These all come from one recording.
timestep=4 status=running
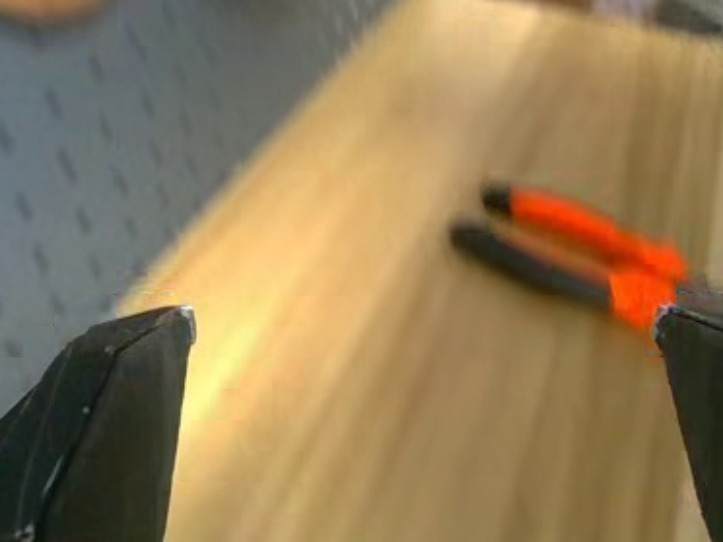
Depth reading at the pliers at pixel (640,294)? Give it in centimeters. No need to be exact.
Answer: approx. 33 centimeters
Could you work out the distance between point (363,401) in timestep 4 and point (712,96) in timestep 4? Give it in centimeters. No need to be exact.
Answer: approx. 33 centimeters
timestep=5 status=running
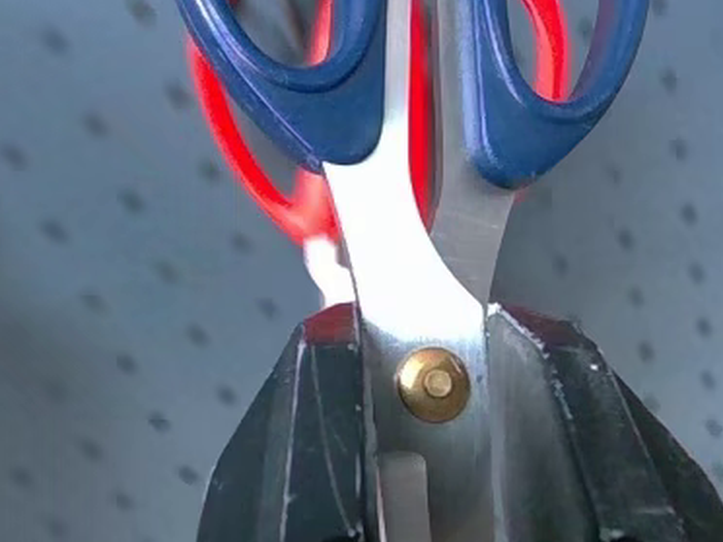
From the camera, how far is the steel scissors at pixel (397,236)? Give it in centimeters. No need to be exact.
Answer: approx. 10 centimeters
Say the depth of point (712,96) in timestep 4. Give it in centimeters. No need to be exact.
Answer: approx. 48 centimeters
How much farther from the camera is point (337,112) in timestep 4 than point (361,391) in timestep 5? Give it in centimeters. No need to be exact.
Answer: 37 centimeters
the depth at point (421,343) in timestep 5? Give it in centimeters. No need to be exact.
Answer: approx. 10 centimeters
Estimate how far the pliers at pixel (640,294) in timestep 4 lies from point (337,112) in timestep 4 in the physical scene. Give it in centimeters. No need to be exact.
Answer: approx. 21 centimeters
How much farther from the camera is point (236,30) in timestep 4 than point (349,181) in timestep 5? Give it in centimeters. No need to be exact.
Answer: 25 centimeters
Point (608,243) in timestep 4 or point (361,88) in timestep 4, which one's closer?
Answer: point (608,243) in timestep 4
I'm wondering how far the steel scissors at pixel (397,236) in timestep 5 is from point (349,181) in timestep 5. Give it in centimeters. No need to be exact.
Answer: approx. 1 centimeter
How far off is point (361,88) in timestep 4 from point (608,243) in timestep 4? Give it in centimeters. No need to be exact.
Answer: approx. 19 centimeters
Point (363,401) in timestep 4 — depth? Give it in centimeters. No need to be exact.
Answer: approx. 30 centimeters
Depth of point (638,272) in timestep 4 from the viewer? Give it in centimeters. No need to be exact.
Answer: approx. 34 centimeters
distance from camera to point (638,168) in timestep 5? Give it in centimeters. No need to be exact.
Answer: approx. 25 centimeters
